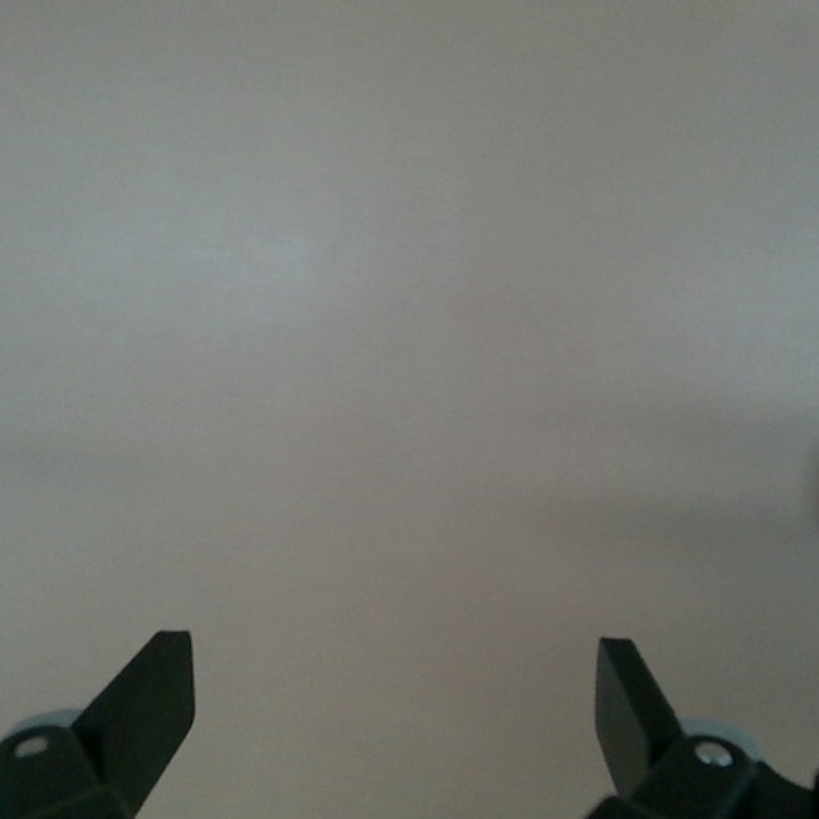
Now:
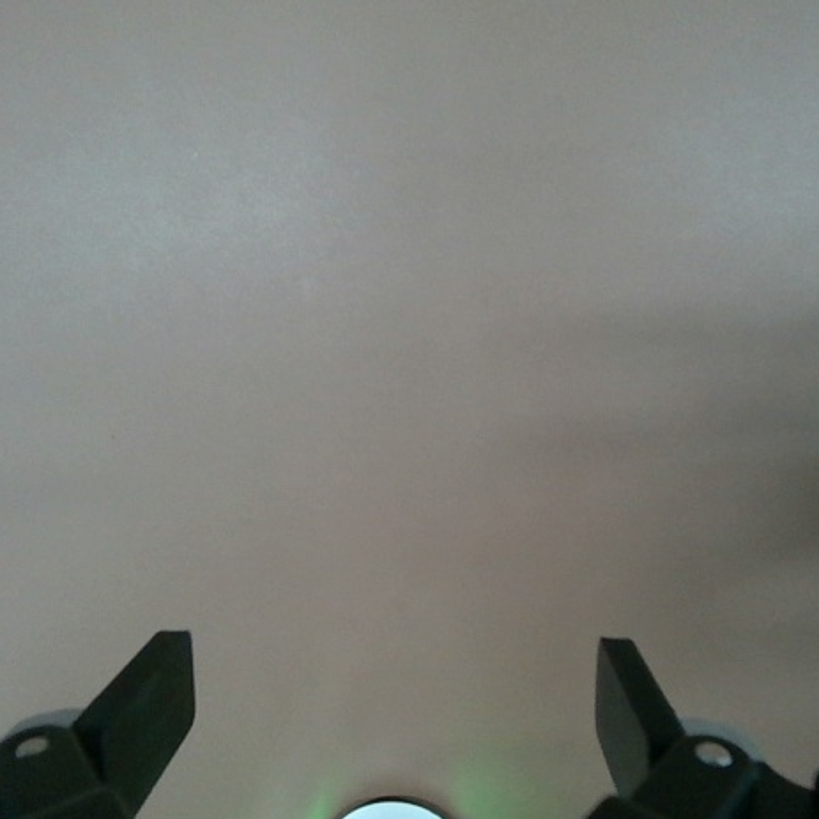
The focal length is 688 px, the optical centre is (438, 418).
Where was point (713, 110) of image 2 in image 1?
[703, 286]
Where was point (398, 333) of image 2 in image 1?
[367, 448]
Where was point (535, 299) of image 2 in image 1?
[505, 437]
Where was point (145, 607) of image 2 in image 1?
[67, 678]
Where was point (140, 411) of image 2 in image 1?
[101, 481]
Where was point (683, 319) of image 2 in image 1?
[649, 480]
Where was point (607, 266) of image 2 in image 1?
[581, 416]
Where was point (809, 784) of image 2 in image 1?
on the gripper
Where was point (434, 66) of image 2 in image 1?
[441, 203]
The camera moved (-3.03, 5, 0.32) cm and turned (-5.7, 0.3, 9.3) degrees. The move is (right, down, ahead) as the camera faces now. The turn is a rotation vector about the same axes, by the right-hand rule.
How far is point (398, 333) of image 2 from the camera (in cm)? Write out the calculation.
Same point in image 1: (367, 448)
Lens distortion: small
With the camera's turn undone = (367, 448) rotated by (5.7, -0.3, -9.3) degrees = (364, 391)
Shift in y = 391 - 333 = 58 px
Pixels from centre = 391 - 418 = -27 px
Depth = (focal length * move down - pixels from centre * move ahead) / shift = (688 * 5 - (-27) * 0.32) / 58 = (3440 - (-8.64)) / 58 = 3448.64 / 58 = 59.5 cm
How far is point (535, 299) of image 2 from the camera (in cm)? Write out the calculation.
Same point in image 1: (505, 437)
Lens distortion: small
With the camera's turn undone = (505, 437) rotated by (5.7, -0.3, -9.3) degrees = (498, 358)
Shift in y = 358 - 299 = 59 px
Pixels from centre = 358 - 418 = -60 px
Depth = (focal length * move down - pixels from centre * move ahead) / shift = (688 * 5 - (-60) * 0.32) / 59 = (3440 - (-19.2)) / 59 = 3459.2 / 59 = 58.6 cm
